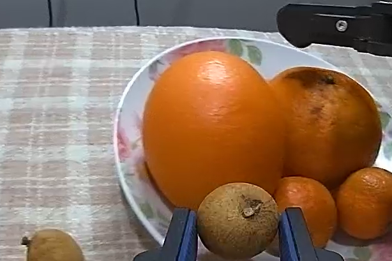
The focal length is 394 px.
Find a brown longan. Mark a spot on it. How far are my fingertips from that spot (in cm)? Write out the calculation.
Where the fingertips would meet: pixel (237, 220), depth ≈ 13.1 cm
Brown longan: pixel (239, 220), depth ≈ 11.4 cm
Ahead = object depth - fingertip depth = 11.4 - 13.1 = -1.7 cm
Right of the fingertips ≈ 0.1 cm
Down from the fingertips ≈ -0.5 cm
Distance = √(ahead² + right² + down²) = √((-1.7)² + 0.1² + (-0.5)²) = 1.8 cm
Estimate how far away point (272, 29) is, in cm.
57.1
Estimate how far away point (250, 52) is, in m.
0.26
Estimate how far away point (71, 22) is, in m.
0.47
